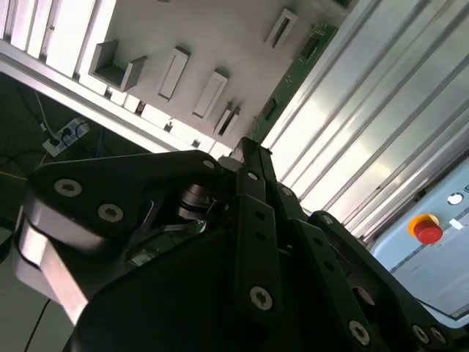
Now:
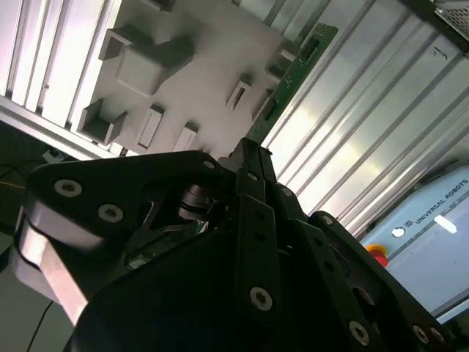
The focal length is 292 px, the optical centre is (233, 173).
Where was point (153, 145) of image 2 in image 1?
[176, 96]
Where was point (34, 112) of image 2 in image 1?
[36, 59]
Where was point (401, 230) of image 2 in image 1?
[459, 196]
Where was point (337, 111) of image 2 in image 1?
[390, 55]
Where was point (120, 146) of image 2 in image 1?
[137, 99]
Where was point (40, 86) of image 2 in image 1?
[44, 26]
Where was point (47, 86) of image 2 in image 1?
[52, 27]
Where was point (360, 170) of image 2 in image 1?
[411, 128]
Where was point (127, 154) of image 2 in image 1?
[143, 112]
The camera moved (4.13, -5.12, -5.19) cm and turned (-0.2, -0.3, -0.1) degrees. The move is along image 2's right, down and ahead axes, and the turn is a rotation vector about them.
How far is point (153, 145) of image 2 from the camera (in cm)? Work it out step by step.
Same point in image 1: (176, 96)
Lens distortion: small
With the camera's turn undone = (176, 96) rotated by (0.2, 0.3, 0.1) degrees = (178, 95)
Parallax in y = 95 - 145 = -50 px
Pixels from centre = 95 - 173 = -78 px
Depth = (focal length × move down - pixels from centre × move ahead) / parallax = (292 × (-5.12) - (-78) × (-5.19)) / (-50) = (-1495.04 - 404.82) / (-50) = -1899.86 / (-50) = 38.0 cm
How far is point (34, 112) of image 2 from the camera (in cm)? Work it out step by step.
Same point in image 1: (36, 59)
Lens distortion: small
With the camera's turn undone = (36, 59) rotated by (0.2, 0.3, 0.1) degrees = (38, 58)
Parallax in y = 58 - 112 = -54 px
Pixels from centre = 58 - 173 = -115 px
Depth = (focal length × move down - pixels from centre × move ahead) / parallax = (292 × (-5.12) - (-115) × (-5.19)) / (-54) = (-1495.04 - 596.85) / (-54) = -2091.89 / (-54) = 38.7 cm
